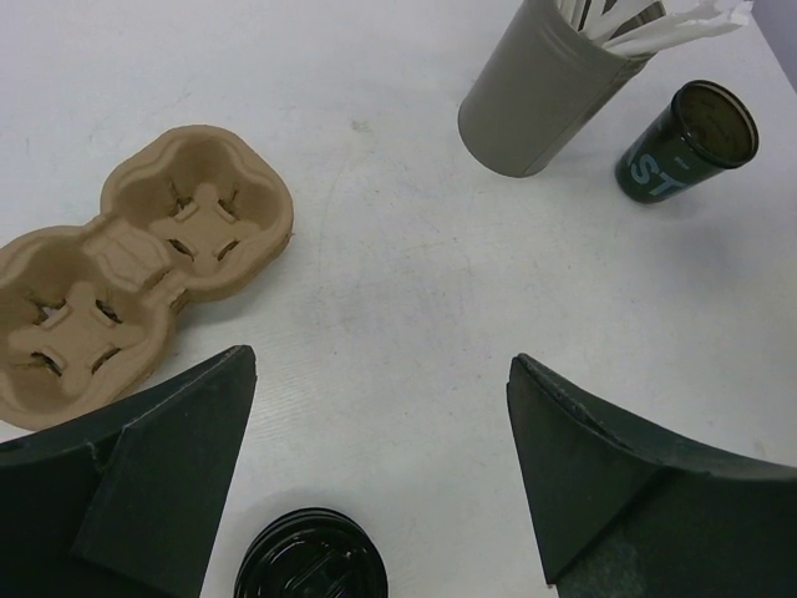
If the robot shifts sideways to the camera's right, does it go toward or away from the grey cylindrical straw holder at (546, 80)?
toward

If I rotate the picture 270 degrees clockwise, is the gripper below or above the black round plastic lid?
above

